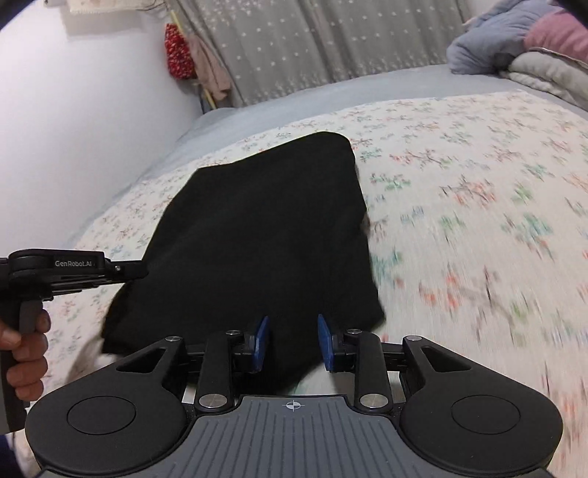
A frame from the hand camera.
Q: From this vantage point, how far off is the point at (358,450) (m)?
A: ~0.044m
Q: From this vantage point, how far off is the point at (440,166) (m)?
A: ~0.205m
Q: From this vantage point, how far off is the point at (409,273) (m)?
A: ~0.138m
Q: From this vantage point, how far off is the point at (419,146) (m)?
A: ~0.246m
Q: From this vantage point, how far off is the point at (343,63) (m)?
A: ~1.668m
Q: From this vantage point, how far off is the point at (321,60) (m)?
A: ~1.692m
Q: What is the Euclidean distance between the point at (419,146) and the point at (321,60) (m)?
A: ~1.985m
